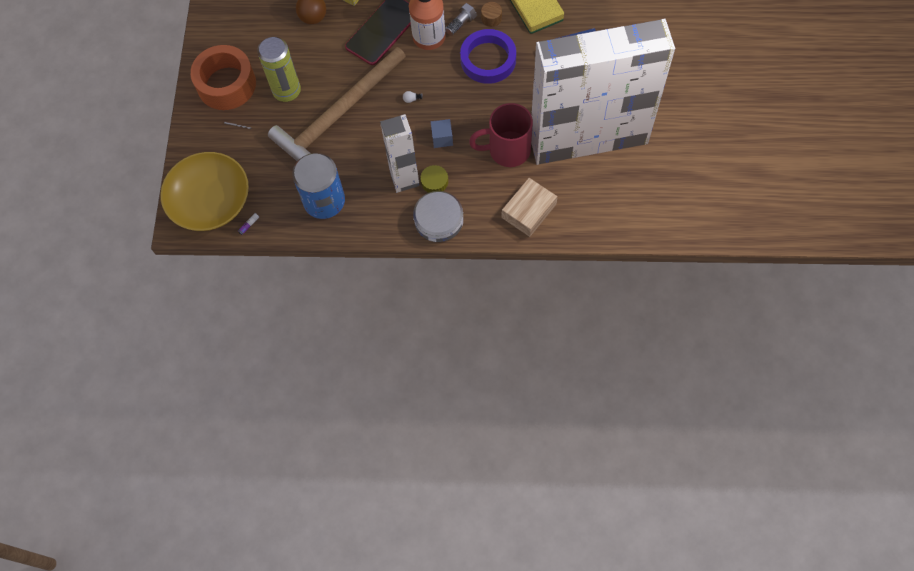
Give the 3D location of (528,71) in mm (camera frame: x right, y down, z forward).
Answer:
(131, -397, 1858)

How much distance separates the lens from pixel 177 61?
9.034 ft

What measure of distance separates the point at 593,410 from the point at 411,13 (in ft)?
3.393

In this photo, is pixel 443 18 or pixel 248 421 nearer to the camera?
pixel 443 18

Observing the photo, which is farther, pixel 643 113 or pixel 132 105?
pixel 132 105

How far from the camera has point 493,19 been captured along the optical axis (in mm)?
1875

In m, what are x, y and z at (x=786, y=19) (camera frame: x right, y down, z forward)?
(0.617, -0.498, 1.880)

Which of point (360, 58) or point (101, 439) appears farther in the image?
point (101, 439)

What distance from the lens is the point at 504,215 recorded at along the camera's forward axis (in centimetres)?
173.1

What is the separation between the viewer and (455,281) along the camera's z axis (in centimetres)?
248.4

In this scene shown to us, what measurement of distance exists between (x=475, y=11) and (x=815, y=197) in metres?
0.703

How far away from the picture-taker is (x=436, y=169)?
1.768m

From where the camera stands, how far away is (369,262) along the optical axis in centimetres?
251.1

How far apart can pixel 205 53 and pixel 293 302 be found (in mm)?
793

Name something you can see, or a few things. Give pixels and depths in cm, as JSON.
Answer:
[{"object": "bolt", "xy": [461, 18], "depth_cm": 187.6}, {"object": "mug", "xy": [509, 128], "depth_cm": 179.6}]

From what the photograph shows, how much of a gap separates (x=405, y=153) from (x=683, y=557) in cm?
115.4

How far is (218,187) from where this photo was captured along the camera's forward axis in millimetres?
1784

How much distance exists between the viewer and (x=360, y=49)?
1.878 m
